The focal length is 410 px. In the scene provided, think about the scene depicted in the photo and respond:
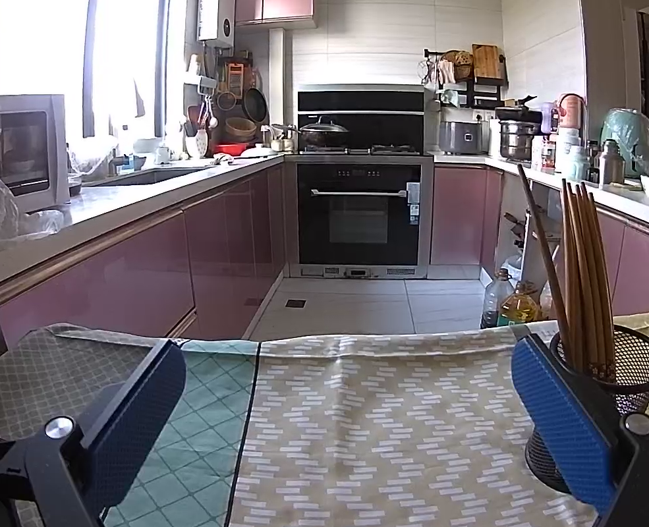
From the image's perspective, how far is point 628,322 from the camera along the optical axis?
407 millimetres

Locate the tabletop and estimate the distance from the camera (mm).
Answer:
[379, 458], 276 mm

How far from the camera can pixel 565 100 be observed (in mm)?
1527

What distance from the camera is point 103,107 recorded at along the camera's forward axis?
160.3 centimetres

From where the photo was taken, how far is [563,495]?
0.212 meters

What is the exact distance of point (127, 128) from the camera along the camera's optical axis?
1435 mm

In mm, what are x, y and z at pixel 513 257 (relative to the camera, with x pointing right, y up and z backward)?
(969, 15, -1931)

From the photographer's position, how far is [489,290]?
178.3 centimetres

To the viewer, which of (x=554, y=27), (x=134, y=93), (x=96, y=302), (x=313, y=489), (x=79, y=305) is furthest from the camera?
(x=554, y=27)

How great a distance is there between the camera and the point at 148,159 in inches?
69.44

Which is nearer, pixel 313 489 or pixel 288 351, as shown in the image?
pixel 313 489

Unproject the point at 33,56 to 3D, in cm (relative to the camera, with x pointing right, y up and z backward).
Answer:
(-109.6, 72.1, -106.6)

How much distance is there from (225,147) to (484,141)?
167.7 centimetres

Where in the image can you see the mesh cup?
[626, 379]

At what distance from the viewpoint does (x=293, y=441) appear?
0.964ft

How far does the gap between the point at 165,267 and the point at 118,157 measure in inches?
29.03

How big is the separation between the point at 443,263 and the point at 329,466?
2.370 metres

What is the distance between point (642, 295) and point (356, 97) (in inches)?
89.71

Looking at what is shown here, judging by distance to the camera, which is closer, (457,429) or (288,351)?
(457,429)
